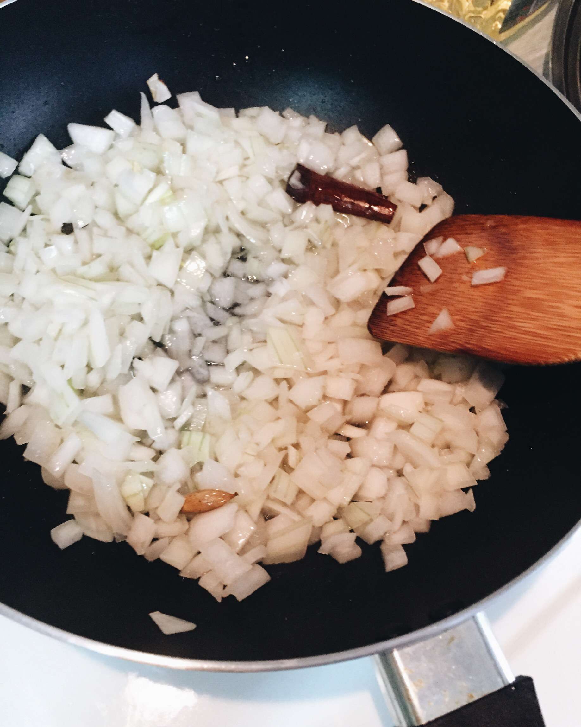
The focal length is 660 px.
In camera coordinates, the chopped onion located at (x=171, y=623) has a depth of 22.1 cm.
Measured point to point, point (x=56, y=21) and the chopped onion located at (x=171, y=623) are 24.6 cm apart.
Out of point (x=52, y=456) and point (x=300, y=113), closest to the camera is point (x=52, y=456).
